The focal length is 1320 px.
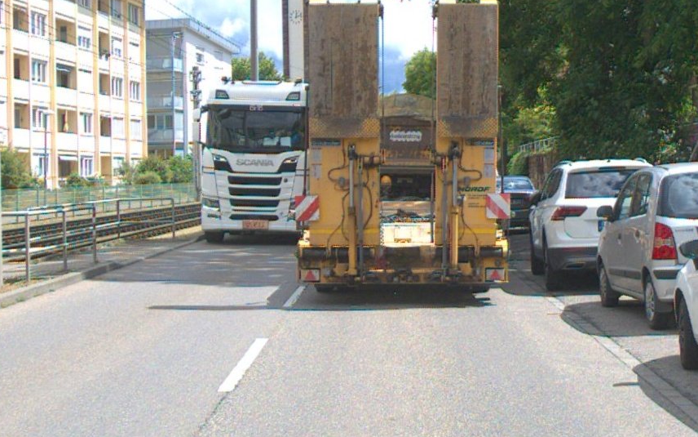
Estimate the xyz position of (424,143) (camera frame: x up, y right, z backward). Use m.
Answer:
(1.44, 1.52, -26.37)

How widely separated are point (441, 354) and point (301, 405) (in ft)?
9.31

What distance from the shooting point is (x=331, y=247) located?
15.4 metres

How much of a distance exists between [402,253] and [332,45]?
8.14 feet

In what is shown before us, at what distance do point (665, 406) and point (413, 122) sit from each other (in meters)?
17.8

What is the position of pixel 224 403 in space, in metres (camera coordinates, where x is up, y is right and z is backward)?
(-1.19, -0.84, -9.03)

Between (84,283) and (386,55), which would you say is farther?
(84,283)

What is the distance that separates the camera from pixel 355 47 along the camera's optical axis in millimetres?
15216

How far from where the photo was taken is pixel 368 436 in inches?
311

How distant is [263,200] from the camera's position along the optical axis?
29.0 meters

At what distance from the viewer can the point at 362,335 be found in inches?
512

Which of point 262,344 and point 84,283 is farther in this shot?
point 84,283

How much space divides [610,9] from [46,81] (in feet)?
196

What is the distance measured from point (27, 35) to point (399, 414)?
7077cm

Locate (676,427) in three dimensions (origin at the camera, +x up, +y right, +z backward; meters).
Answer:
(-1.24, 2.04, -8.14)

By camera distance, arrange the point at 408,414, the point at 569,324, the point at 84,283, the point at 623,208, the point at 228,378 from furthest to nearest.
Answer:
the point at 84,283 → the point at 623,208 → the point at 569,324 → the point at 228,378 → the point at 408,414

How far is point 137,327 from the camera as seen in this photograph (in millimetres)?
13719

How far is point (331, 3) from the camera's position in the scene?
15.2m

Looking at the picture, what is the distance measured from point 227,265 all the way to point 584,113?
7976mm

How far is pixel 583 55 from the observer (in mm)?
26459

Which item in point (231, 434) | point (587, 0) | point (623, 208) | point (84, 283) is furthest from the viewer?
point (587, 0)

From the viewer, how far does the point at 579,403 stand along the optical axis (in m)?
8.91

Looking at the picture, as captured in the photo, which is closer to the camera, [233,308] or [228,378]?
[228,378]
